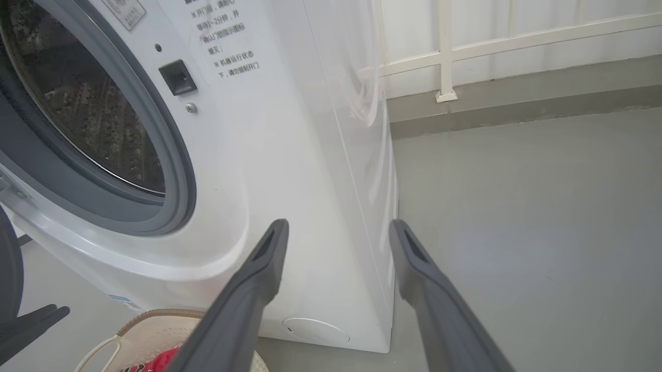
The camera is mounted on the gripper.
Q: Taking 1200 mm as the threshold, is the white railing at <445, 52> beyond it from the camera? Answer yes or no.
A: no
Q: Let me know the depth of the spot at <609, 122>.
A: 64.1 cm
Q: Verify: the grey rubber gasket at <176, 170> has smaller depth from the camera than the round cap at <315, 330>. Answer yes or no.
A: yes
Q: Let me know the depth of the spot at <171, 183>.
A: 24.5 cm
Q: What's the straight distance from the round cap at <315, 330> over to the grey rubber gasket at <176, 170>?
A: 28.3 cm
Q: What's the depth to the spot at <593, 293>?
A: 36.4 cm
